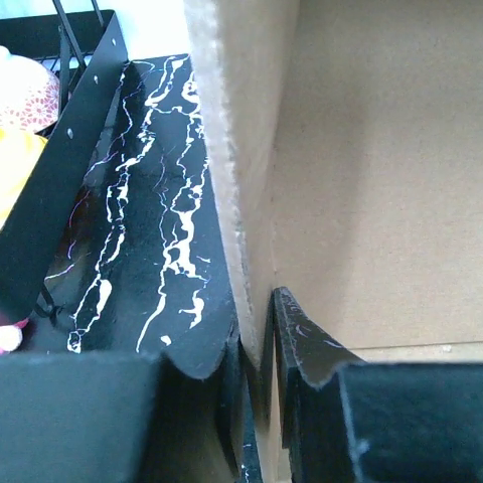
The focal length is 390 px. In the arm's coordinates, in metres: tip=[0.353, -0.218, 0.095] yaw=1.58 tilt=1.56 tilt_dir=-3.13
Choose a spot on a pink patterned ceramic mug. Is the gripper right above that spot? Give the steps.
Pink patterned ceramic mug: pixel (0, 88)
Going straight down, the gripper lands at: (284, 379)
Offset right in the picture ≈ -0.238 m
Offset up in the picture ≈ 0.240 m
Picture right, in the arm's axes = (cos(yaw), sin(yaw)) = (cos(1.58), sin(1.58)) = (-0.009, 1.000)
Picture up, in the arm's axes = (-sin(yaw), cos(yaw)) = (-1.000, -0.009)
Move = offset right * picture right + offset up * picture up = -0.238 * (-0.009, 1.000) + 0.240 * (-1.000, -0.009) = (-0.238, -0.240) m
Goal = tip + move = (0.353, -0.218) + (-0.238, -0.240) = (0.115, -0.458) m
Length of the move = sqrt((-0.238)^2 + (-0.240)^2) = 0.338 m
Lined up (within 0.02 m)? 0.338 >= 0.02, so no
